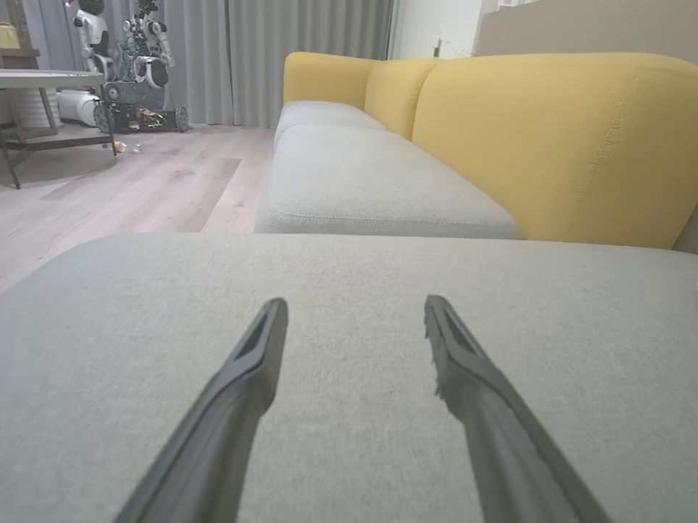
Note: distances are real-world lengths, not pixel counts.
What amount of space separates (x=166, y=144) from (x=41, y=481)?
2.828 meters

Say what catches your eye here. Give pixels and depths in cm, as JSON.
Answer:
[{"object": "yellow backrest", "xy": [564, 146], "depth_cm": 71.3}]

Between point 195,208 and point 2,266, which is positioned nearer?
point 2,266

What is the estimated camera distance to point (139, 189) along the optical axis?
1691mm

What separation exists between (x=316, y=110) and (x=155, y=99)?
174.4 cm

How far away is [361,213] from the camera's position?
27.58 inches

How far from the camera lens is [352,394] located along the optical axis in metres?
0.251

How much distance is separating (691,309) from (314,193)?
24.26 inches

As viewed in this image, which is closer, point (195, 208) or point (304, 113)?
point (195, 208)

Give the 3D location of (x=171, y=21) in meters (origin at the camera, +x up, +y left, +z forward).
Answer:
(2.068, 1.521, 3.080)

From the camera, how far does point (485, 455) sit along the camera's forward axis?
0.219 feet

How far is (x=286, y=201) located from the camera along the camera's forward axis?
72.1 centimetres

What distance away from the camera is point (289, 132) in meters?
1.423

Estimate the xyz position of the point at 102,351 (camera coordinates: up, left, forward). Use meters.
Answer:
(-0.070, 0.191, 0.270)

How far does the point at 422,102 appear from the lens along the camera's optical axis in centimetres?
154.7

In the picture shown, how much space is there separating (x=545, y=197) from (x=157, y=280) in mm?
747

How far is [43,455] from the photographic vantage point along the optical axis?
19.8 centimetres

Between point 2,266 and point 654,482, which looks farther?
point 2,266
